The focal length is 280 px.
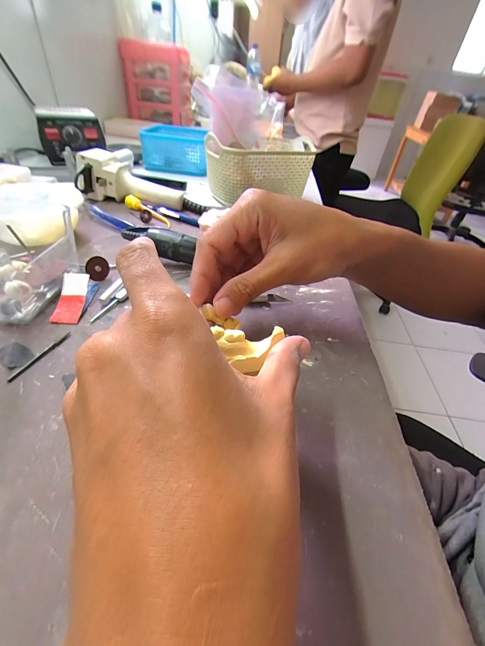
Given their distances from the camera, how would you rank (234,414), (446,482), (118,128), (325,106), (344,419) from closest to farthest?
(234,414)
(344,419)
(446,482)
(118,128)
(325,106)

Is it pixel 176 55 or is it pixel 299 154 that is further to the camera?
pixel 176 55

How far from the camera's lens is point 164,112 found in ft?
3.085

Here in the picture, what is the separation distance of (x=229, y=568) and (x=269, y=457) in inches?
1.15

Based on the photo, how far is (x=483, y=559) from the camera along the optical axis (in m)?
0.256

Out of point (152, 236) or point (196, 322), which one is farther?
point (152, 236)

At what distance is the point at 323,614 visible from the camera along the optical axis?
0.373 feet

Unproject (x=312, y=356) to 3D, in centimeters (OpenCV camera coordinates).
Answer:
(5.5, 2.6, 22.0)

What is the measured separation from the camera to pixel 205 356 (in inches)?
3.57

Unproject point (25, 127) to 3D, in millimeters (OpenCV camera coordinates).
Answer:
(-438, -395, 570)

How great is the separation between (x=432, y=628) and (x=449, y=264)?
0.264 metres

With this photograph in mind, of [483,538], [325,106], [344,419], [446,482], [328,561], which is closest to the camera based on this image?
[328,561]

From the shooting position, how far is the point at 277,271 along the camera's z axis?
0.617 feet

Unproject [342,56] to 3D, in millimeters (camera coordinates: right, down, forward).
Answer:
(325, -864, 916)

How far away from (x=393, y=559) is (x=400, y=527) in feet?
0.049

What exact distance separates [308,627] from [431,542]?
70 mm

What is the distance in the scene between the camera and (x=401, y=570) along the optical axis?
0.414 ft

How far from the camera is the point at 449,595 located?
0.397ft

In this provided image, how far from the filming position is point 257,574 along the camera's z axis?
6.2 centimetres

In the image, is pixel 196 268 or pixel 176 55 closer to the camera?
pixel 196 268

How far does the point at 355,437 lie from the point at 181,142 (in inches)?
22.70

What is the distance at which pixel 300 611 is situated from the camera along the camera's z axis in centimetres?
11.4
